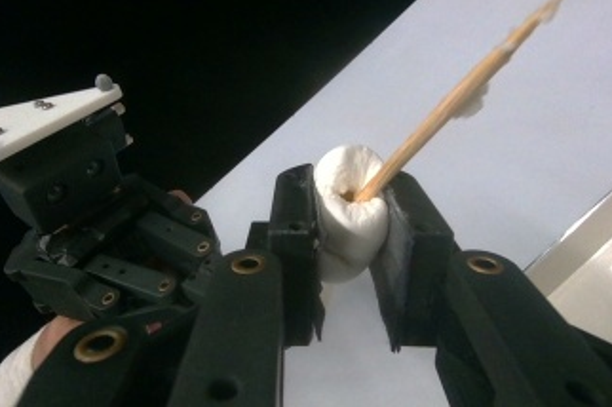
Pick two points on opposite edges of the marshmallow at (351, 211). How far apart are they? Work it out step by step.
Actual size ≈ 3.1 cm
Edge pixels: (348, 146), (354, 276)
Size in the image = √((354 − 348)² + (276 − 146)²) = 130 px
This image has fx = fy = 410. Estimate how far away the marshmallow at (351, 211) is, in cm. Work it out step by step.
Distance = focal length × actual size / size in the image = 410 × 3.1 / 130 = 9.8 cm
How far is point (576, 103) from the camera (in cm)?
26.9
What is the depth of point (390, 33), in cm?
48.3
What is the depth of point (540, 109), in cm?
28.2
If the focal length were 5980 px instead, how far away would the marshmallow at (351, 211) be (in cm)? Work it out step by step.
Distance = focal length × actual size / size in the image = 5980 × 3.1 / 130 = 142.6 cm
